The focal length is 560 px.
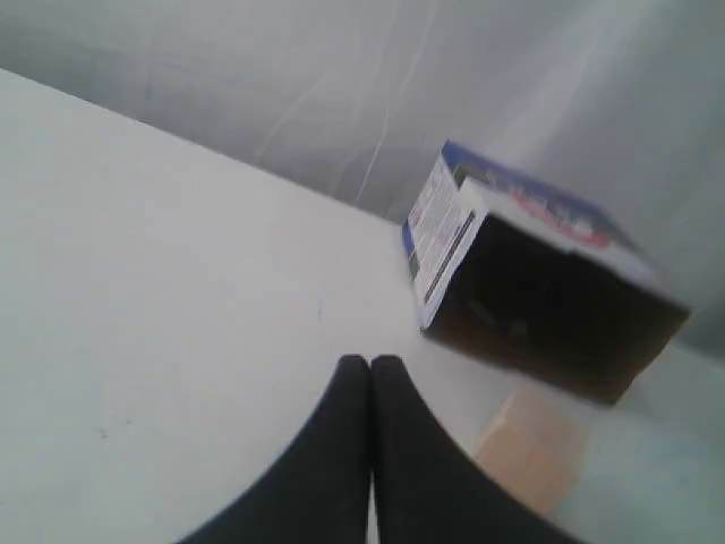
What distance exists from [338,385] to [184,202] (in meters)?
0.502

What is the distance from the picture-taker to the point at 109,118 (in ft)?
2.151

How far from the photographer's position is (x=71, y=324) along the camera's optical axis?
0.363m

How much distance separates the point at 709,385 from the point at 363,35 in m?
0.690

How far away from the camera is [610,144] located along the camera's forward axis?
743mm

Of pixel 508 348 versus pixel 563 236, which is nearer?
pixel 563 236

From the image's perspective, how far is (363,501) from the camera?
0.070m

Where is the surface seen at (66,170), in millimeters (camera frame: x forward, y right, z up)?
(519, -272, 70)

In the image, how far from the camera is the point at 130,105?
71.5 centimetres

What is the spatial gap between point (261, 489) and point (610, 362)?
0.566 meters

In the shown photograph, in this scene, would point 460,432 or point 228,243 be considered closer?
point 460,432

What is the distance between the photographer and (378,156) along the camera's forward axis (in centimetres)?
74.8

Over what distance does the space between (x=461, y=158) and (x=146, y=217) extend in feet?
1.098

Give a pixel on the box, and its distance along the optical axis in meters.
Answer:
(532, 283), 0.522 meters

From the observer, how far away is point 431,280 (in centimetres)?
56.5

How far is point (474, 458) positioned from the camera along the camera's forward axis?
1.320 feet

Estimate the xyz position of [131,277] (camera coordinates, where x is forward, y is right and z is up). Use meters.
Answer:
(0.430, -0.175, -0.023)

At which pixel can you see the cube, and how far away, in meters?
(530, 450), 0.379 meters

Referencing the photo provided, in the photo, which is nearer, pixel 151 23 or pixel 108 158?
pixel 108 158
